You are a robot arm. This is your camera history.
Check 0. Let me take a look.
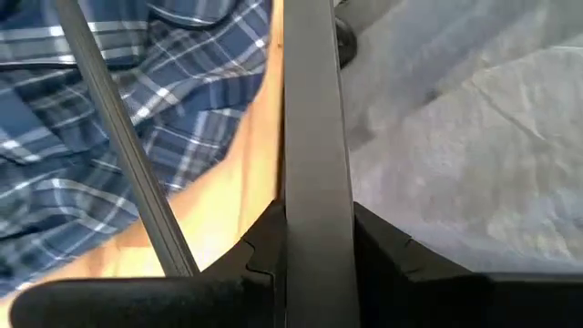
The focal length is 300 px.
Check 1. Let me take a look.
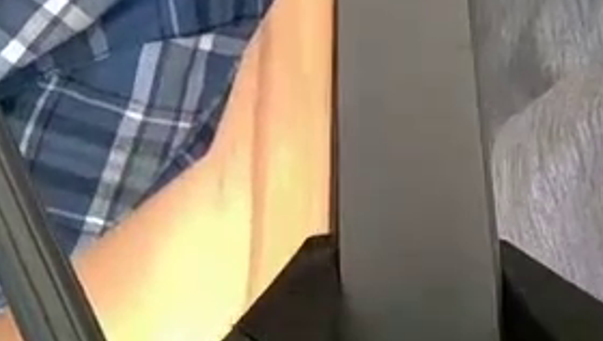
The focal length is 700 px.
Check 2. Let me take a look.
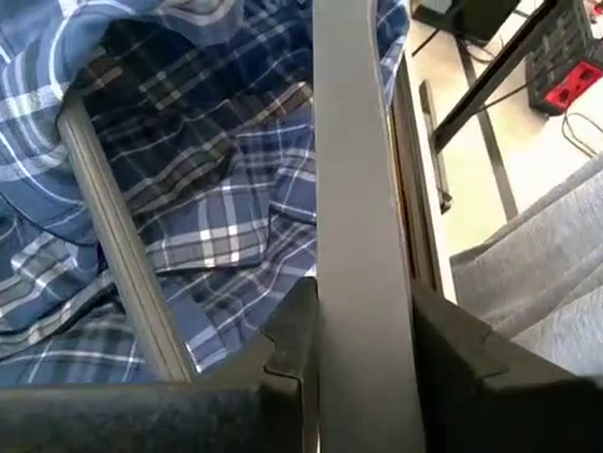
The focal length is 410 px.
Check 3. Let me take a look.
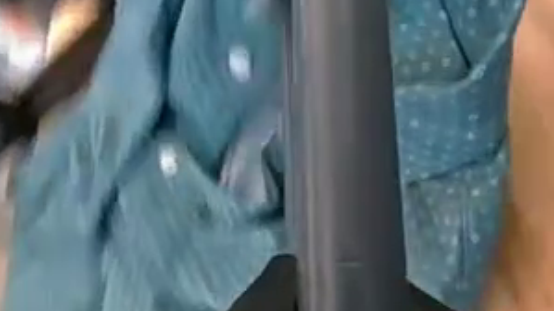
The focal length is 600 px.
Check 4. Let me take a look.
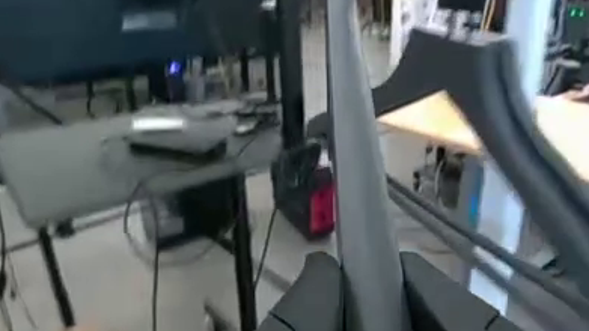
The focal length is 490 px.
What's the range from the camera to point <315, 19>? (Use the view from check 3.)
Around 0.076 m.
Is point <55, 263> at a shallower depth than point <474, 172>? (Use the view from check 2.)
yes
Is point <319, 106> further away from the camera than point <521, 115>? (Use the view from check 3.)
no
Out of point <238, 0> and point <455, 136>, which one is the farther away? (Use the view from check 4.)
Point <455, 136>.
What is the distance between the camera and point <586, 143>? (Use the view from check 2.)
I'd say 2.007 m.
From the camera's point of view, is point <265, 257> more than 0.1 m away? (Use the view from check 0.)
no
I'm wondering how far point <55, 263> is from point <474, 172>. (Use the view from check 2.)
~1.642 m
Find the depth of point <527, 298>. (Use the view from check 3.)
Maybe 0.245 m.
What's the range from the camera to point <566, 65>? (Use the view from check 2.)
Approximately 1.776 m.
